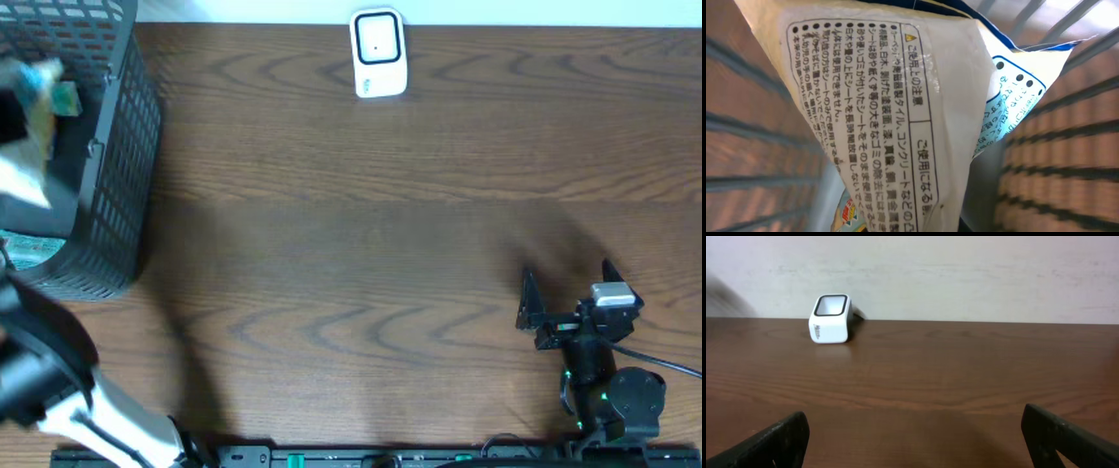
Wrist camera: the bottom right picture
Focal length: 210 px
Operator: I need to line up with the scanner located at (831, 318). How far sideways, in meters? Number only. Count right as positive.
Robot: -0.185
Operator: Distance the end effector must still advance to draw even with the scanner located at (831, 318), in meters? Number only.
Robot: 0.392
